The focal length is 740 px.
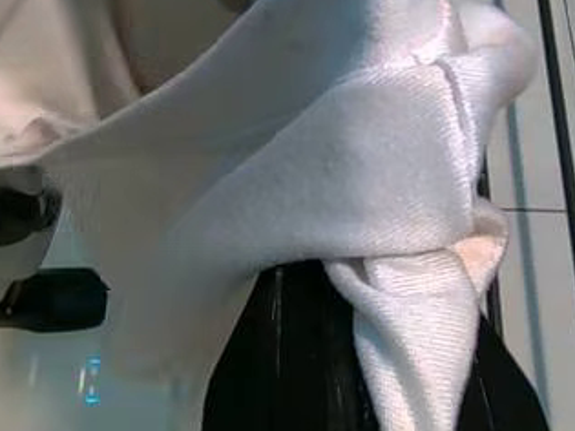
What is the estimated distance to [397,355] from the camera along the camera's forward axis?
6.9 centimetres

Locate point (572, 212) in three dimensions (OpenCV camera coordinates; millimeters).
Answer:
(323, -4, 844)

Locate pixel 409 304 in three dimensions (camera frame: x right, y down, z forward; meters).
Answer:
(0.011, 0.008, 0.071)

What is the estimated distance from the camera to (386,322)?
7.0cm

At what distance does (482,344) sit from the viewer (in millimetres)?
73

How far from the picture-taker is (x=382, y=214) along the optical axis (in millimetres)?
74

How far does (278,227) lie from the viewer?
0.081 m

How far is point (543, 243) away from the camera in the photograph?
3.134 ft

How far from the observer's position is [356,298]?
7.3 centimetres

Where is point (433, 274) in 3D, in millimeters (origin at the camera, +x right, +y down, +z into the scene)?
(14, 6, 73)

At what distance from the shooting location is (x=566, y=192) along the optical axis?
0.850 meters

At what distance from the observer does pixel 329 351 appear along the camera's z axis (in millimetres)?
72
